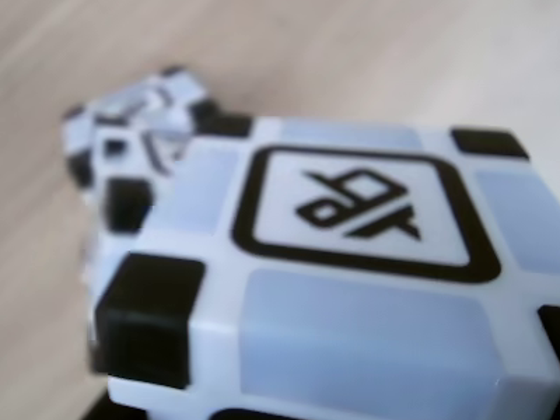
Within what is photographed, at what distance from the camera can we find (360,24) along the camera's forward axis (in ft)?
0.476

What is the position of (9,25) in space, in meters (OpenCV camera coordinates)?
(-0.122, -0.084, 0.130)

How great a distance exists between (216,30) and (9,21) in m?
0.096

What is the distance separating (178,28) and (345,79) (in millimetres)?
76

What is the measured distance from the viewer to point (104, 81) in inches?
5.75

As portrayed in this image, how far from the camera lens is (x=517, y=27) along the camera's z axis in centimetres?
15.1

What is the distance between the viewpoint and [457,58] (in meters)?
0.155

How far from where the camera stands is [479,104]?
0.165 meters

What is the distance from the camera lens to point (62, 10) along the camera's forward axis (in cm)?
13.0

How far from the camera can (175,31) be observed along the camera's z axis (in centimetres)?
13.9

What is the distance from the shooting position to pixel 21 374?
0.698 feet

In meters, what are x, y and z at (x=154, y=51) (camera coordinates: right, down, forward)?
(-0.056, -0.071, 0.142)

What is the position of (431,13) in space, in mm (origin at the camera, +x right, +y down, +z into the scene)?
(59, -78, 146)

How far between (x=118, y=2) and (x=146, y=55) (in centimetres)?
2.4

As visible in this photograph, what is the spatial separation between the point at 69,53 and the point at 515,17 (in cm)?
18.7

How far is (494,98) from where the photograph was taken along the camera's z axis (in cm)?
16.4
